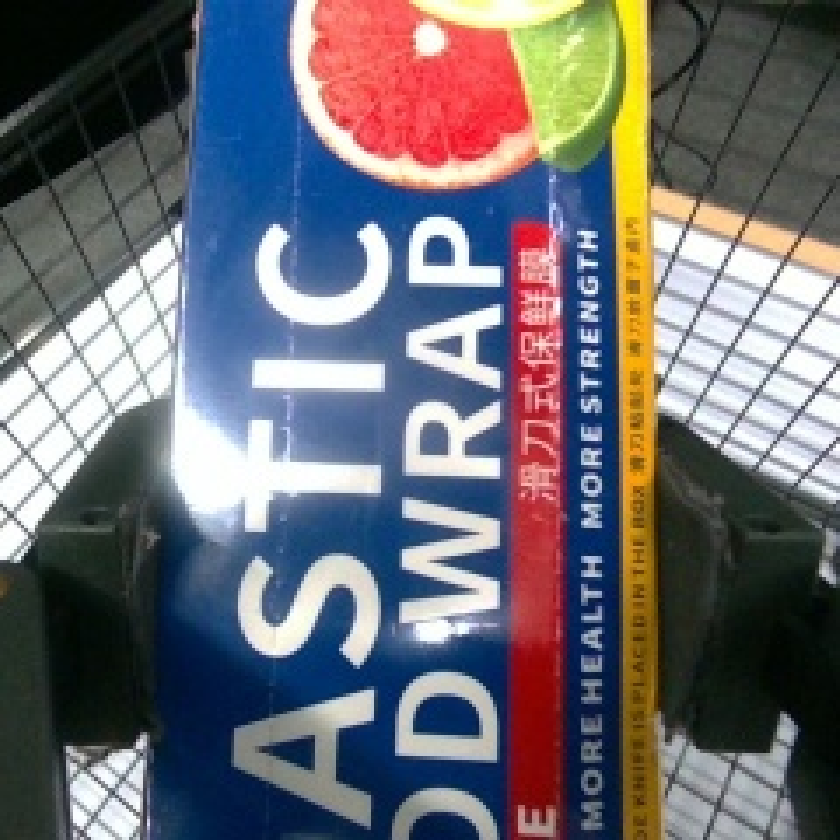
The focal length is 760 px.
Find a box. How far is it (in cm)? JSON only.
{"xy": [404, 666], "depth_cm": 6.5}
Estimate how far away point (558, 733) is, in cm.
6.5
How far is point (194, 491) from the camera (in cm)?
6.9
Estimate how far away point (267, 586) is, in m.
0.067
